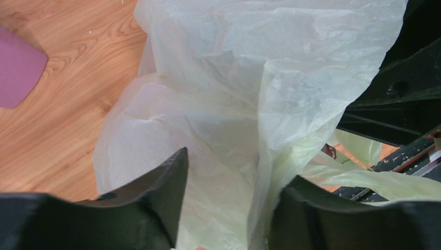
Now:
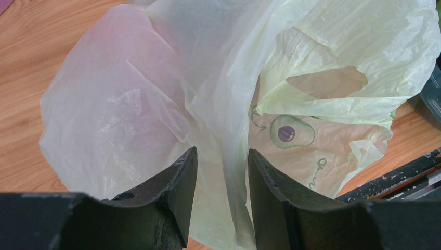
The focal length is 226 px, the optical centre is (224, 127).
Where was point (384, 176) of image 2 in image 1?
[385, 160]
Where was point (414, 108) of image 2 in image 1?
hidden
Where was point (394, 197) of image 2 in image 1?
hidden
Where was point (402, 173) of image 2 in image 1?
[403, 154]
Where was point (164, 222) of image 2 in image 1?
on the gripper
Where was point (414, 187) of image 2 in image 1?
[415, 166]
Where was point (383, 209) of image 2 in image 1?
on the gripper
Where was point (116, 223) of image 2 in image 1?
on the gripper
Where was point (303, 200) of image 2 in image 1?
on the gripper
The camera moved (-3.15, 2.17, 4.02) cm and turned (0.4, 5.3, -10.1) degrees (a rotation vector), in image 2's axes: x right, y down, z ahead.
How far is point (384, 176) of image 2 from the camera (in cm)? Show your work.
Match in image 1: (385, 160)
Lens distortion: small
Corrected for the turn = (385, 160) rotated by (-0.4, -5.3, 10.1) degrees = (348, 184)
Shift in x = 348 - 384 = -36 px
Pixels from centre = 348 - 224 = 124 px
Depth = (focal length * move right - pixels from centre * move ahead) / shift = (226 * (-3.15) - 124 * 4.02) / (-36) = (-711.9 - 498.48) / (-36) = -1210.38 / (-36) = 33.6 cm
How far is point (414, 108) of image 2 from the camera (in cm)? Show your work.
Match in image 1: hidden, so can't triangulate
Estimated depth ~ 33.2 cm
